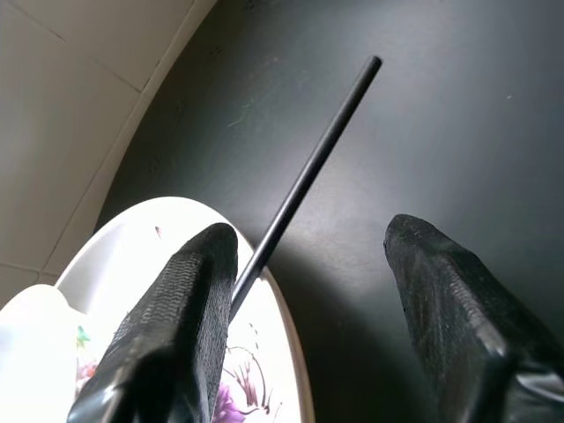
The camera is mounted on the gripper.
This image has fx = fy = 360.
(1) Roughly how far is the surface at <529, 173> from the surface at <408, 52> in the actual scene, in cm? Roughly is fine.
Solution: ~9 centimeters
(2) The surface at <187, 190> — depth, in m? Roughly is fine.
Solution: ~0.26 meters
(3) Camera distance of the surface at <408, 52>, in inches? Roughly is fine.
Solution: ~7 inches
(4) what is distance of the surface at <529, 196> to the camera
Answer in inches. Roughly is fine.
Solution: ~5 inches
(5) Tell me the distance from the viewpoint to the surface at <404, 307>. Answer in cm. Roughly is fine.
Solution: ~9 centimeters
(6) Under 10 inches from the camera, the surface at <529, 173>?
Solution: Yes
